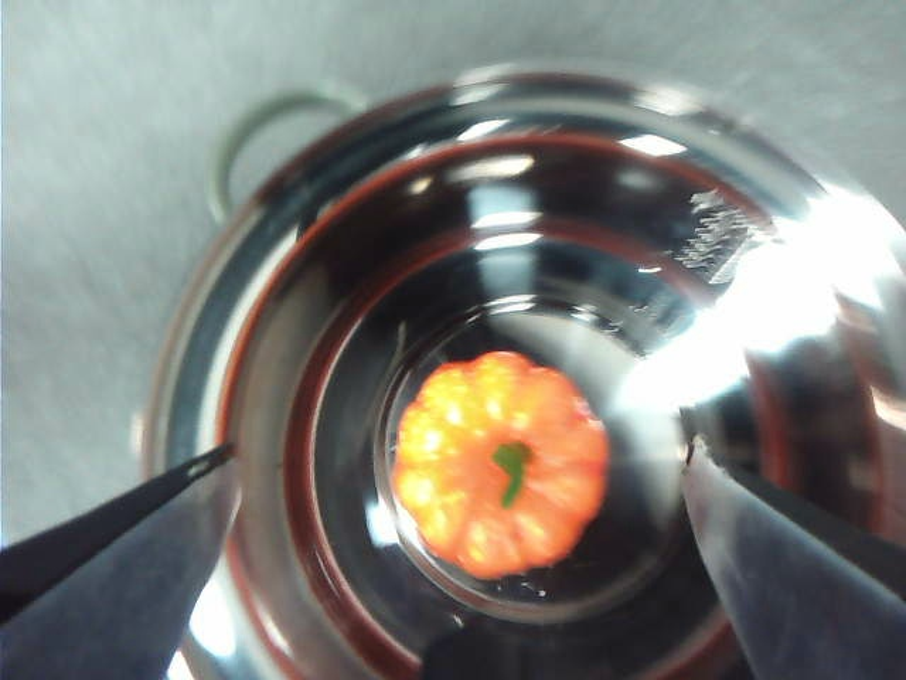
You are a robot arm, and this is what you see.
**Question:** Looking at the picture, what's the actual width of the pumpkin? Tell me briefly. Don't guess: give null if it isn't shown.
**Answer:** Maybe 7.2 cm.

